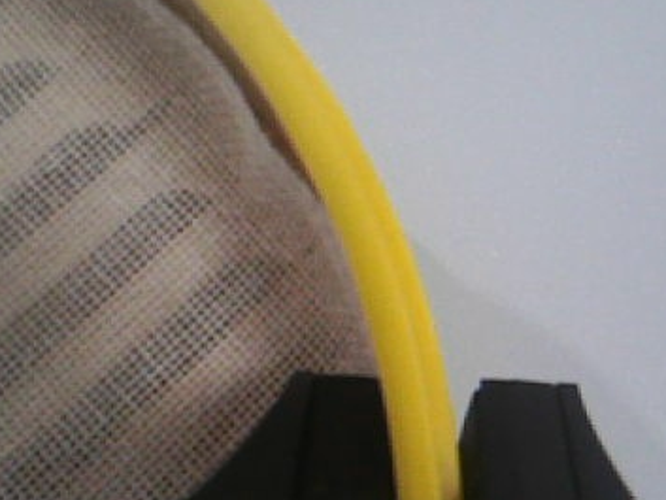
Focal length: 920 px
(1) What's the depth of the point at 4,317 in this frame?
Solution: 15.5 cm
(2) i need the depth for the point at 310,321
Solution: 15.2 cm
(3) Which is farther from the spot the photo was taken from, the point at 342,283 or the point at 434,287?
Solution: the point at 434,287
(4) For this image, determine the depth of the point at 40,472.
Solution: 15.0 cm
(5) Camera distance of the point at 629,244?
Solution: 23.0 cm
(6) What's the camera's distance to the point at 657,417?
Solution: 21.8 cm
